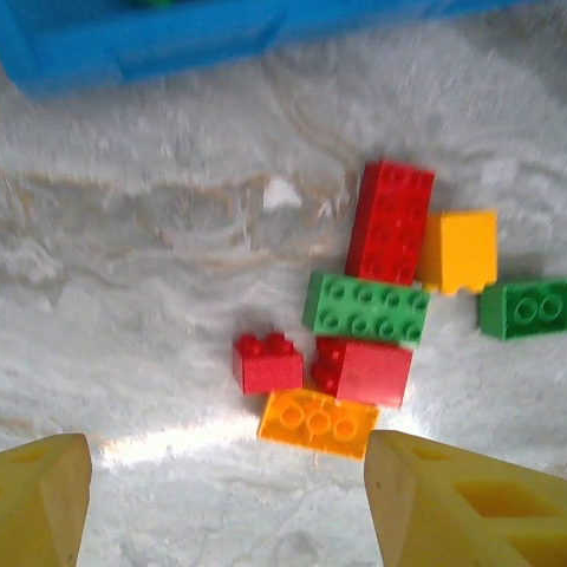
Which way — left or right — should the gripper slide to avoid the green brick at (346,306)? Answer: left
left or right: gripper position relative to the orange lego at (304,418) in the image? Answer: left
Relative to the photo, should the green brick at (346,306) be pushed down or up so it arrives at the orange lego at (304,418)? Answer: down
